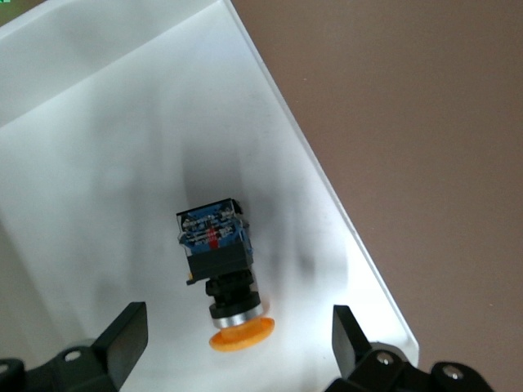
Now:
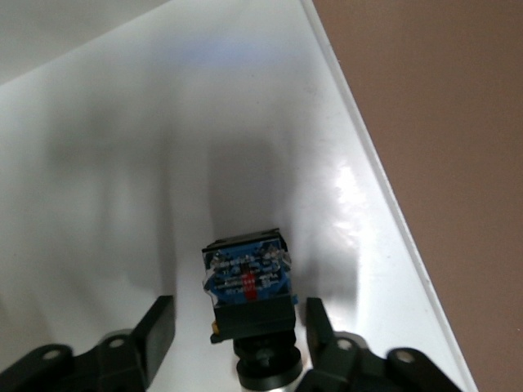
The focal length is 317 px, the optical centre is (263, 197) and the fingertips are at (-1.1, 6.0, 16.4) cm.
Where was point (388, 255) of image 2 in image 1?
[325, 215]
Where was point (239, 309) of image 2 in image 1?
[206, 255]
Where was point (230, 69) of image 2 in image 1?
[194, 85]
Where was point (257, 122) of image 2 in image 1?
[216, 122]
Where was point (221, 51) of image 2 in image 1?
[187, 72]
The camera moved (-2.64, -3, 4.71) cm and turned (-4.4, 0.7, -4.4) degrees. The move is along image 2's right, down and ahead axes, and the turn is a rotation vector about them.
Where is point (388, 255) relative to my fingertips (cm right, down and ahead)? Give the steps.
Same point in image 1: (325, 215)
Lens distortion: small
Without the rotation = (325, 215) rotated by (4.4, -0.7, 4.4) degrees = (320, 195)
Disparity in x = 320 - 388 = -68 px
Pixels from centre = 320 - 263 = 57 px
Depth = (focal length × move right - pixels from centre × move ahead) / disparity = (317 × (-2.64) - 57 × 4.71) / (-68) = (-836.88 - 268.47) / (-68) = -1105.35 / (-68) = 16.3 cm
Right of the camera = (x - centre x) × depth / focal length = (388 - 263) × 16.3 / 317 = 6.4 cm
Down from the camera = (y - centre y) × depth / focal length = (255 - 197) × 16.3 / 317 = 3.0 cm
From the fingertips = (right, down, depth) - fingertips = (6.4, 3.0, 16.3) - (-1.1, 6.0, 16.4) = (7.5, -3.0, -0.1) cm
If I closed now, would that point be between the fingertips? no
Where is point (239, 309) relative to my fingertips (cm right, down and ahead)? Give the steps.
Same point in image 1: (206, 255)
Lens distortion: small
Without the rotation = (206, 255) rotated by (4.4, -0.7, 4.4) degrees = (199, 226)
Disparity in y = 226 - 309 = -83 px
Pixels from centre = 226 - 197 = 29 px
Depth = (focal length × move down - pixels from centre × move ahead) / disparity = (317 × (-3) - 29 × 4.71) / (-83) = (-951 - 136.59) / (-83) = -1087.59 / (-83) = 13.1 cm
Right of the camera = (x - centre x) × depth / focal length = (239 - 263) × 13.1 / 317 = -1.0 cm
Down from the camera = (y - centre y) × depth / focal length = (309 - 197) × 13.1 / 317 = 4.6 cm
From the fingertips = (right, down, depth) - fingertips = (-1.0, 4.6, 13.1) - (-1.1, 6.0, 16.4) = (0.1, -1.4, -3.3) cm
If I closed now, would that point be between the fingertips? maybe
